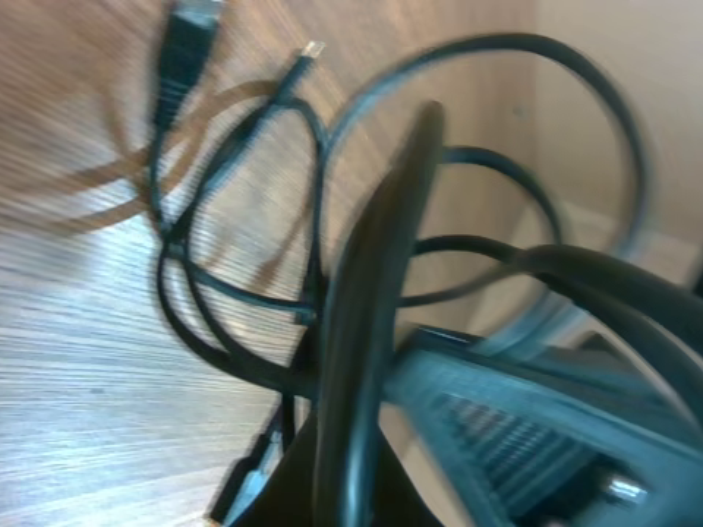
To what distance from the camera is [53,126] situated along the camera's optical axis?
142 mm

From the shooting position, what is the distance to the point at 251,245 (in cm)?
24.4

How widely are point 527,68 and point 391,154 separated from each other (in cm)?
28.9

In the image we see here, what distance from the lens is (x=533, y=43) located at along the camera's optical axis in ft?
1.651

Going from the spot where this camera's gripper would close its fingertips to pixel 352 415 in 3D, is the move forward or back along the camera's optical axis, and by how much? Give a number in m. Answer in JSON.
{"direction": "back", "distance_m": 0.031}

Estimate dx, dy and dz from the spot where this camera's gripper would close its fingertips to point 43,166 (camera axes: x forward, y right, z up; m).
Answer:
(0.049, -0.093, 0.064)

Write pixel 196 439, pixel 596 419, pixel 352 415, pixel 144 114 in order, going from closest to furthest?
pixel 352 415, pixel 596 419, pixel 144 114, pixel 196 439

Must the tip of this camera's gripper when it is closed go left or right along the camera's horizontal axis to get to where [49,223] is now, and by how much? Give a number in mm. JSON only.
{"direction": "left", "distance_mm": 97}

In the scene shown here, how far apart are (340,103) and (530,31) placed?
1.070ft

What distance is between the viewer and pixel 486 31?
1.280ft

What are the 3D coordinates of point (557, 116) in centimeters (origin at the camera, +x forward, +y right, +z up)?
(62.4, 27.1, 19.4)

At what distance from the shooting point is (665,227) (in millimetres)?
767

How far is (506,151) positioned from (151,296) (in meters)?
0.498

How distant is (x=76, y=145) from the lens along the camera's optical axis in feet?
0.493

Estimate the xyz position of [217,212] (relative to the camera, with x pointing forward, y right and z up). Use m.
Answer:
(0.216, -0.061, 0.023)

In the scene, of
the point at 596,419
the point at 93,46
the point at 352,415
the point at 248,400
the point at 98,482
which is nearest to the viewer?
the point at 352,415

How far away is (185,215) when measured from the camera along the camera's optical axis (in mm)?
200

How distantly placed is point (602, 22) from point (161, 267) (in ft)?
1.511

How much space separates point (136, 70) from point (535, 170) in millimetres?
743

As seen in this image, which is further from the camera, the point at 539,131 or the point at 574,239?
the point at 574,239

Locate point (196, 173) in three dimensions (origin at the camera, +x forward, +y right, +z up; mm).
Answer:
(196, -64, 37)

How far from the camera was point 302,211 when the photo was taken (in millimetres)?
272

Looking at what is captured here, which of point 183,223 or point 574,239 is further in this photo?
point 574,239

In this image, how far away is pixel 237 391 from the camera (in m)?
0.291

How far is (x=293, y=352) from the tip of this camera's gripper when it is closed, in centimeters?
21.2

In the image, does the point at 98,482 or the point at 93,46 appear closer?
the point at 93,46

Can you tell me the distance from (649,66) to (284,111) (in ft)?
1.398
